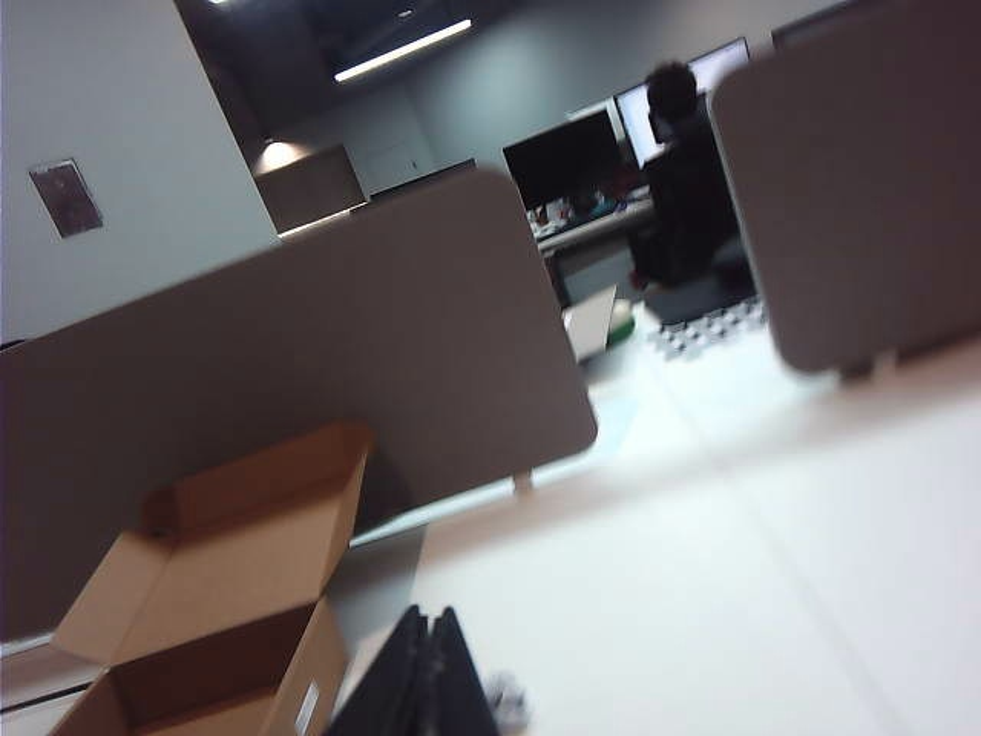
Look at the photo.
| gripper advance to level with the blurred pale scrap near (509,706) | 0.21 meters. |
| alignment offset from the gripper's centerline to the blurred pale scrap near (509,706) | Right: 0.01 meters and down: 0.34 meters. |
